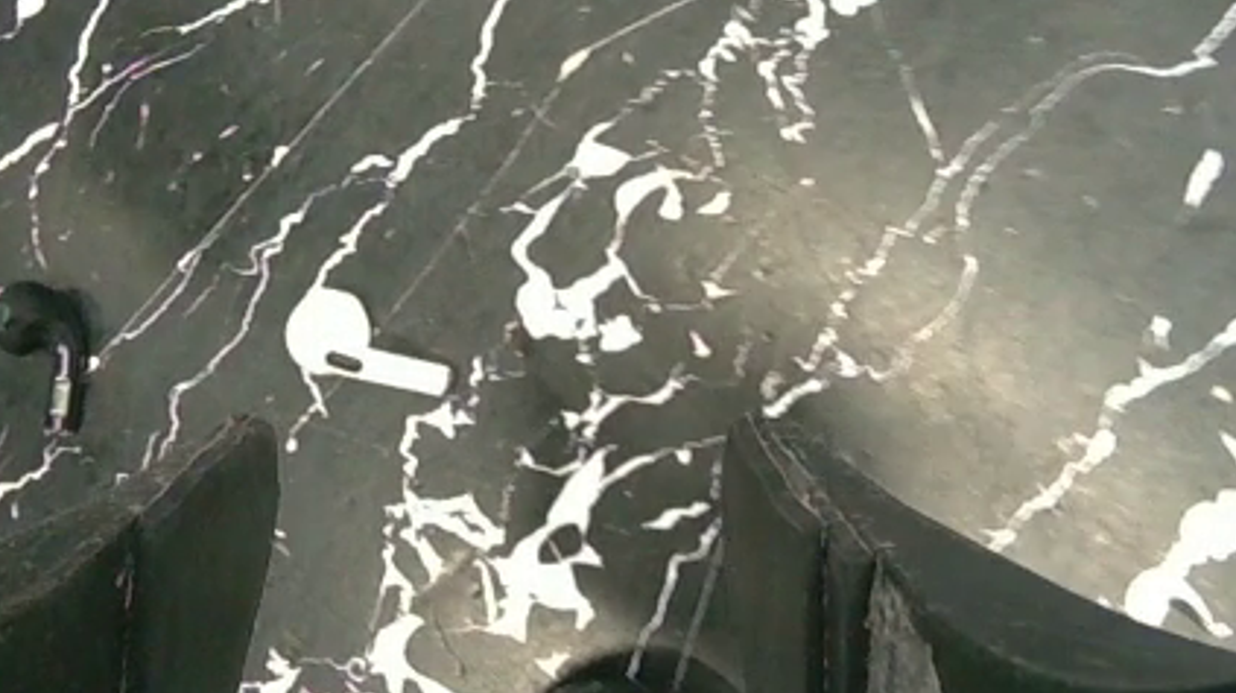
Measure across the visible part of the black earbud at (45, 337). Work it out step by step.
Real size ≈ 2.7 cm
Opposite edges: (14, 285), (83, 400)
Size in the image = √((83 − 14)² + (400 − 285)²) = 134 px
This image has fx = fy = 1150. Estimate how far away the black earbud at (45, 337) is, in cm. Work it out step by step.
Distance = focal length × real size / size in the image = 1150 × 2.7 / 134 = 23.2 cm
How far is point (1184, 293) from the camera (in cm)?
20.1
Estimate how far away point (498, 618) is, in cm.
22.1
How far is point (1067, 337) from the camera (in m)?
0.20
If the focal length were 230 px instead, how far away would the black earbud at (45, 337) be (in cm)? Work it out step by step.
Distance = focal length × real size / size in the image = 230 × 2.7 / 134 = 4.6 cm
